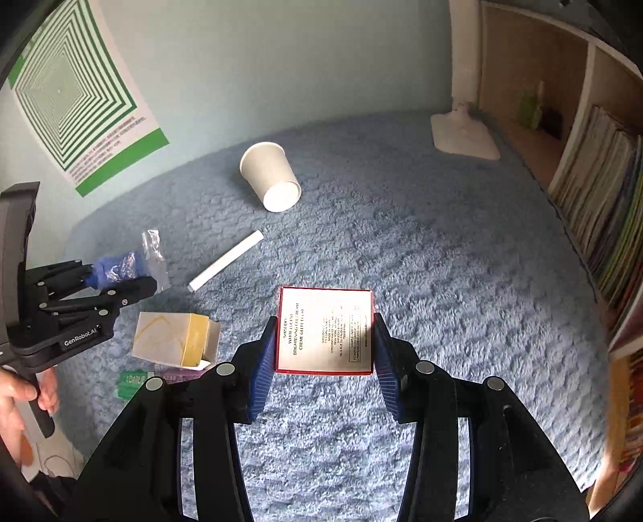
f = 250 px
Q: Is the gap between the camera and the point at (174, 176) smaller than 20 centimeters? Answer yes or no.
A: no
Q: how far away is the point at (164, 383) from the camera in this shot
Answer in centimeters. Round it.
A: 6 centimeters
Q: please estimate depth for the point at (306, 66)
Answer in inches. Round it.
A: 13 inches
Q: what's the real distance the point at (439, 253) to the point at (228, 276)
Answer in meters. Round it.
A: 0.25 meters
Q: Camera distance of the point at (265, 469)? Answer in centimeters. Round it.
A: 16 centimeters
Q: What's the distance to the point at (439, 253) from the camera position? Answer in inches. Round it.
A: 10 inches
